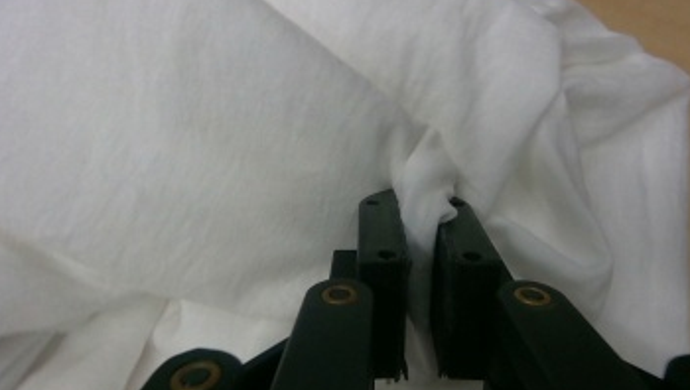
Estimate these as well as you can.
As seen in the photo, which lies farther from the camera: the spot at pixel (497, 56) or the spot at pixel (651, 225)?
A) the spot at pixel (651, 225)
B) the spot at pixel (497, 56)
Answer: B
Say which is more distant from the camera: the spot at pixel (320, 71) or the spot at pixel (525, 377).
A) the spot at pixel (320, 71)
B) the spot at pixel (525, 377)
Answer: A
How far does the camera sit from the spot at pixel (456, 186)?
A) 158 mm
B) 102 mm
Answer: B
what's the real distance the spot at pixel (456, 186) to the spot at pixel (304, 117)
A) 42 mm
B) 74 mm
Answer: A
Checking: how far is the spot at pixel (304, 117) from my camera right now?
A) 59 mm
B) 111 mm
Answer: B
